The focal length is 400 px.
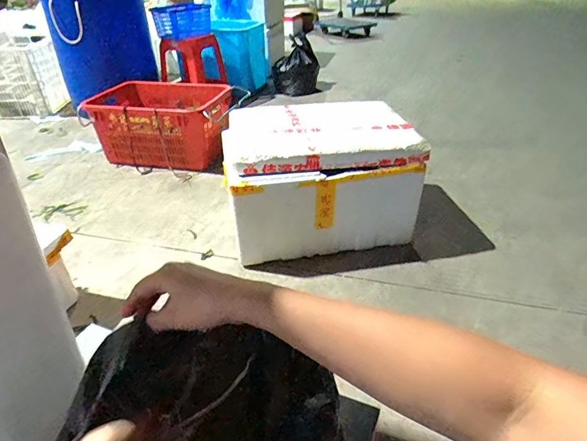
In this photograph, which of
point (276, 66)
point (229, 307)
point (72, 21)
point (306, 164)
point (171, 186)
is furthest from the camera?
point (276, 66)

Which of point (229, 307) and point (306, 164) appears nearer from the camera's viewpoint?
point (229, 307)

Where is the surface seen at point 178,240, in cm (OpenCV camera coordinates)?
(-38.8, 6.7, 133.7)

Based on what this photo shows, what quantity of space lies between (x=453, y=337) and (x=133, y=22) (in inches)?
96.52

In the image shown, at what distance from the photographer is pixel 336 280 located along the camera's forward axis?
3.680 feet

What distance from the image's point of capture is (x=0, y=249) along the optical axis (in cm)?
47.0

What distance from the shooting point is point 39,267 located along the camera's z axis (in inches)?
19.95

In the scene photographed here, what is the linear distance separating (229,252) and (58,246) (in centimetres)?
46.8

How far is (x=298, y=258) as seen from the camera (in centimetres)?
124.2

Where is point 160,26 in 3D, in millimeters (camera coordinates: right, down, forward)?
(-680, -996, 2033)

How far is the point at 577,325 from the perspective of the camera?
1031mm

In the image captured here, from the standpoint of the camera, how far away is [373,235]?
1259mm

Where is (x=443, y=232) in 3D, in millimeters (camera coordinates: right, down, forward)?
(480, 37, 1267)

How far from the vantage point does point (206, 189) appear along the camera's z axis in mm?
1591

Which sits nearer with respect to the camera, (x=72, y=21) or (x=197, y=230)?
(x=197, y=230)

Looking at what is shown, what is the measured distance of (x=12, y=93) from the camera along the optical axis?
7.222 ft

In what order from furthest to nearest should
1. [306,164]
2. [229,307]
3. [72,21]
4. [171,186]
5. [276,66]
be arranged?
[276,66] → [72,21] → [171,186] → [306,164] → [229,307]

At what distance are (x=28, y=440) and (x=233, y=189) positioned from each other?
0.69 metres

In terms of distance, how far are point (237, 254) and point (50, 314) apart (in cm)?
73.3

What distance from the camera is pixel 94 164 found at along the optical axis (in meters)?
1.77

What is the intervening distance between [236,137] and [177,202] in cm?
37.7

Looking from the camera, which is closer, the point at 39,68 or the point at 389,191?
the point at 389,191

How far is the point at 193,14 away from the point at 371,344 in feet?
7.72
